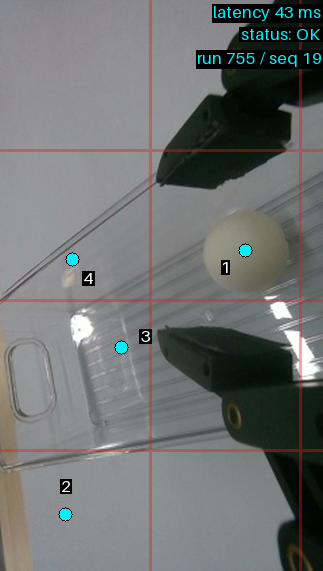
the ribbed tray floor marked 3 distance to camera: 0.219 metres
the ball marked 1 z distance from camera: 0.136 metres
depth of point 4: 0.259 metres
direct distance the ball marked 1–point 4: 0.170 metres
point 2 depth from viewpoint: 0.239 metres
